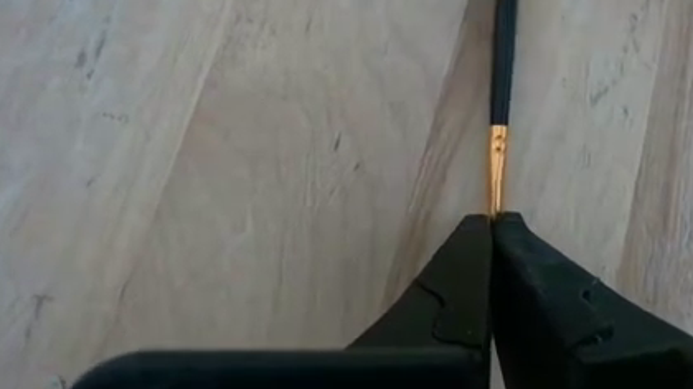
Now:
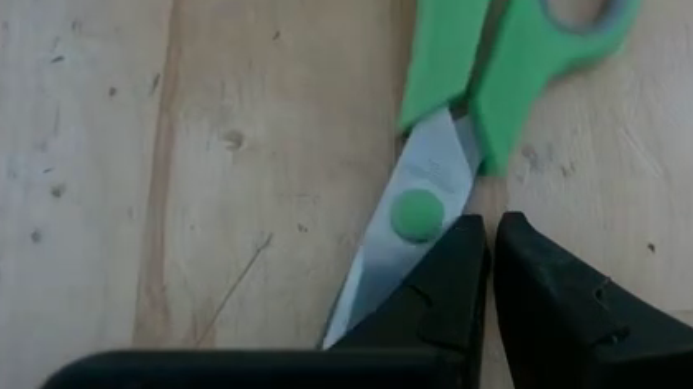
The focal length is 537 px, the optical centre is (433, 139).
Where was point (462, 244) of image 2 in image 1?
on the gripper
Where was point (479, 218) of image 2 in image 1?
on the gripper
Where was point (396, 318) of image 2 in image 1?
on the gripper
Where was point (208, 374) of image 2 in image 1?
on the gripper
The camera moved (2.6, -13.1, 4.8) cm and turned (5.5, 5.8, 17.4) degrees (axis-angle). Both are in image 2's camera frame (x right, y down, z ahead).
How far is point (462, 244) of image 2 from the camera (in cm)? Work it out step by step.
Match in image 1: it moves with the camera, so can't triangulate
Depth ≈ 8.9 cm
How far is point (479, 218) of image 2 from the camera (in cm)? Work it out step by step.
Match in image 1: it moves with the camera, so can't triangulate
Depth ≈ 10.4 cm
